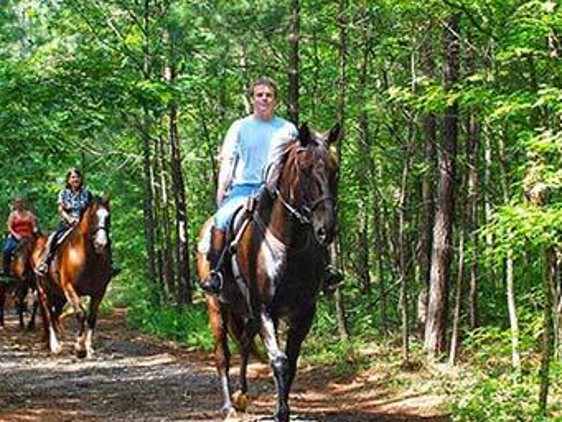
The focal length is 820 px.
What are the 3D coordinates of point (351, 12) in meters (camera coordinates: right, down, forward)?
(1.24, -3.46, 14.33)

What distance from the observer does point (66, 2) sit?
20.8m

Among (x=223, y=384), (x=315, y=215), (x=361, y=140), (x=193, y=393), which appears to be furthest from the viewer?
(x=361, y=140)

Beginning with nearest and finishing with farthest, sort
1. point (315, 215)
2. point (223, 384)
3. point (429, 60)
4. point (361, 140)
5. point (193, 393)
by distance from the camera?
point (315, 215)
point (223, 384)
point (193, 393)
point (429, 60)
point (361, 140)

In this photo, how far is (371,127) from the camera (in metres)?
20.6

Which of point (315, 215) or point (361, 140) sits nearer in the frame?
point (315, 215)

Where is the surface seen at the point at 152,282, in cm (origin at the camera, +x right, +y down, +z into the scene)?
(-399, 222, 2537)

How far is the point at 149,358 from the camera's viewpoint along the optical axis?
48.1 ft

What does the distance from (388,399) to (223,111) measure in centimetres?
1283

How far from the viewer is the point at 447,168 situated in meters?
11.5

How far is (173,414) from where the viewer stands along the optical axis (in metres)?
9.04

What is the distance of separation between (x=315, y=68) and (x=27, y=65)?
8365 millimetres

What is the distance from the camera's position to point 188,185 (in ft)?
97.3

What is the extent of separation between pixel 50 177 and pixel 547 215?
2284 centimetres

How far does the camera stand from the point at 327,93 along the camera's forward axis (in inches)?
740

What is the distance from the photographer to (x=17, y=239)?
18.6m

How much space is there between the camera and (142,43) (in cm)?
2131

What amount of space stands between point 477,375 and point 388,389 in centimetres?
122

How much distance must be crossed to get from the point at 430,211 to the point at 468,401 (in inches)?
259

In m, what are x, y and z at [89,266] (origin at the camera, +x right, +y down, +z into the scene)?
(-3.13, 0.91, 13.41)

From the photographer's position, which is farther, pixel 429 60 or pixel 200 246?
pixel 429 60

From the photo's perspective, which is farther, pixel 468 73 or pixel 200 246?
pixel 468 73

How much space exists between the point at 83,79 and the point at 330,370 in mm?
5749
